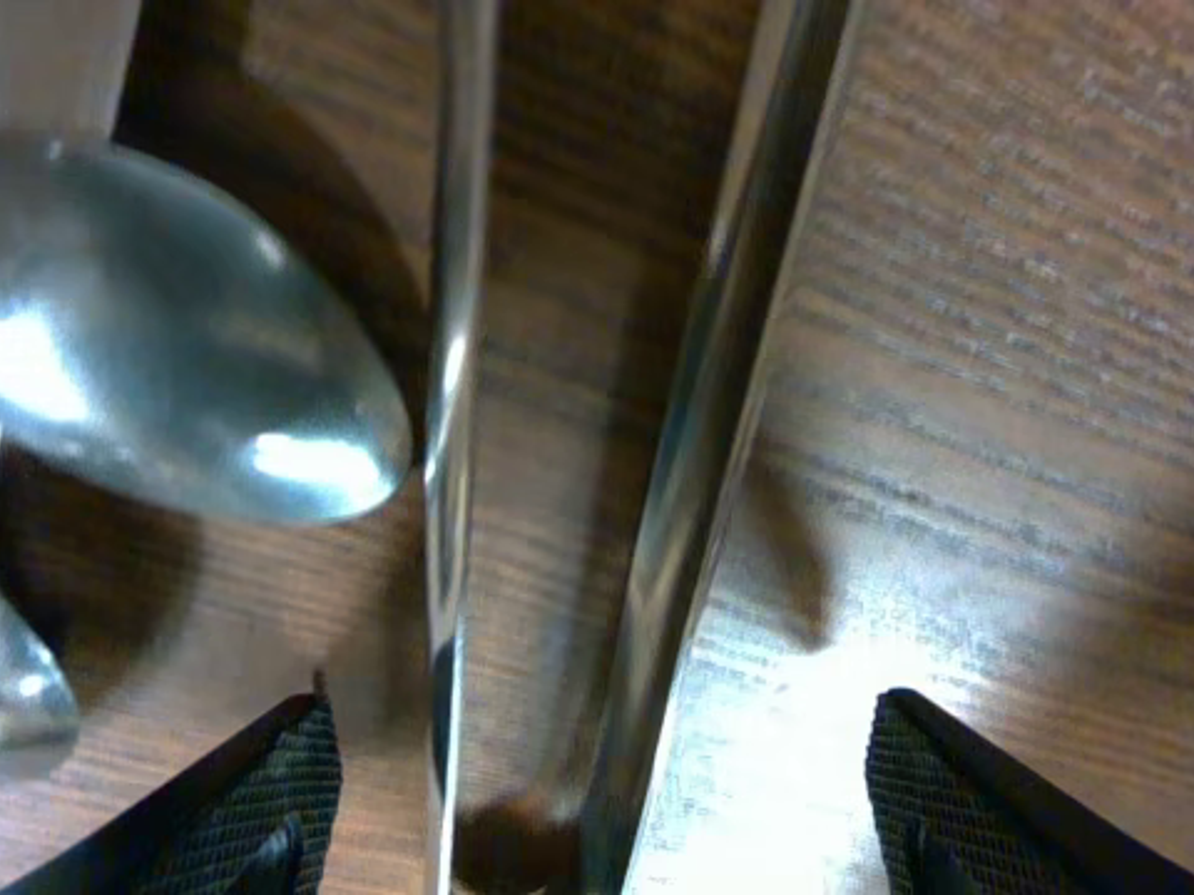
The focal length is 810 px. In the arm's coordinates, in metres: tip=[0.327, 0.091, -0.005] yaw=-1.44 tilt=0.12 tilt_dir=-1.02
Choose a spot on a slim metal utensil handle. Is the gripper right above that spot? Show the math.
Slim metal utensil handle: at (453, 239)
Going straight down, the gripper lands at: (596, 698)
Offset right in the picture ≈ -0.014 m
Offset up in the picture ≈ 0.056 m
Picture right, in the arm's axes = (cos(yaw), sin(yaw)) = (cos(-1.44), sin(-1.44)) = (0.130, -0.991)
Picture up, in the arm's axes = (-sin(yaw), cos(yaw)) = (0.991, 0.130)
Move = offset right * picture right + offset up * picture up = -0.014 * (0.130, -0.991) + 0.056 * (0.991, 0.130) = (0.054, 0.021) m
Goal = tip + move = (0.327, 0.091) + (0.054, 0.021) = (0.381, 0.112) m
Length of the move = sqrt(0.054^2 + 0.021^2) = 0.058 m
Lined up (within 0.02 m)? 0.058 >= 0.02, so no
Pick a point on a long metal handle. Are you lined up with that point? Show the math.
Long metal handle: at (710, 423)
Going straight down, the gripper lands at: (596, 698)
Offset right in the picture ≈ 0.012 m
Offset up in the picture ≈ 0.037 m
Picture right, in the arm's axes = (cos(yaw), sin(yaw)) = (cos(-1.44), sin(-1.44)) = (0.130, -0.991)
Picture up, in the arm's axes = (-sin(yaw), cos(yaw)) = (0.991, 0.130)
Move = offset right * picture right + offset up * picture up = 0.012 * (0.130, -0.991) + 0.037 * (0.991, 0.130) = (0.038, -0.007) m
Goal = tip + move = (0.327, 0.091) + (0.038, -0.007) = (0.365, 0.084) m
Length of the move = sqrt(0.038^2 + (-0.007)^2) = 0.039 m
Lined up (within 0.02 m)? 0.039 >= 0.02, so no
